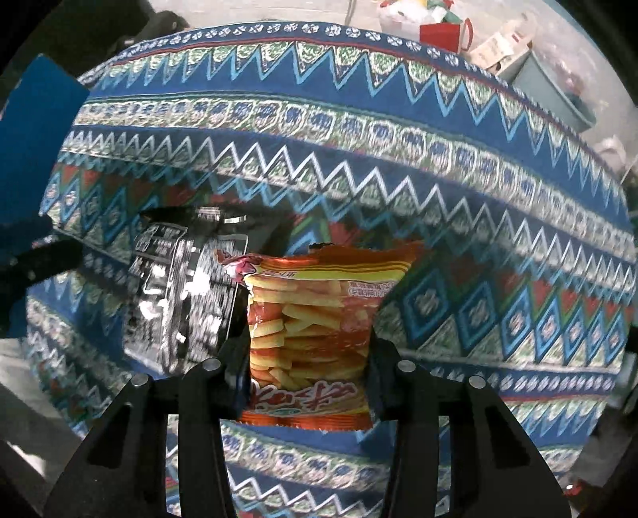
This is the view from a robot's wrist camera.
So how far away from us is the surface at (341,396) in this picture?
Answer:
~7.7 cm
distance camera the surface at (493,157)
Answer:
~11.3 cm
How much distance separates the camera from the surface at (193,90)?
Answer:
~13.7 cm
